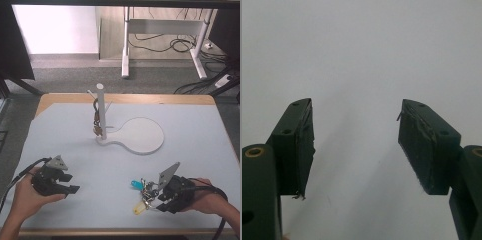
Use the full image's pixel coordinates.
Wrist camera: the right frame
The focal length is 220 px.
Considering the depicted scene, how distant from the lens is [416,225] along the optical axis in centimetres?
15.1

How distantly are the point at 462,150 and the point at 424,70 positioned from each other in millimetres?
118

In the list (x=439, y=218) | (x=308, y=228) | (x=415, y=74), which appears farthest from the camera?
(x=415, y=74)

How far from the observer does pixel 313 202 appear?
0.140 metres

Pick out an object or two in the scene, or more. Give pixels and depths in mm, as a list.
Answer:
- bare mat [354,107]: 163 mm

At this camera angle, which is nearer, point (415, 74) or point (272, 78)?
point (272, 78)

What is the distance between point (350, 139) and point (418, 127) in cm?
7.3

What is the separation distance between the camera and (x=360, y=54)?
0.575 ft

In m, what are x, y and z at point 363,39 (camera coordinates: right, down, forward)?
(0.001, -0.066, 0.179)

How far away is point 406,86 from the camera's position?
0.580 feet

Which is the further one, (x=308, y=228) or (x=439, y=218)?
(x=439, y=218)

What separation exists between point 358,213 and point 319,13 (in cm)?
15.8

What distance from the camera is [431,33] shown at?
0.195 meters

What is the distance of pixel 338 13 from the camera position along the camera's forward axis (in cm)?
18.1

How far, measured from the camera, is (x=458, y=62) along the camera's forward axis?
19.3 cm

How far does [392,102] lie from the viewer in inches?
6.72

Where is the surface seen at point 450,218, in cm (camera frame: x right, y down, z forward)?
(6.2, 6.9, 15.8)

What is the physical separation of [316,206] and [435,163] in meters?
0.092
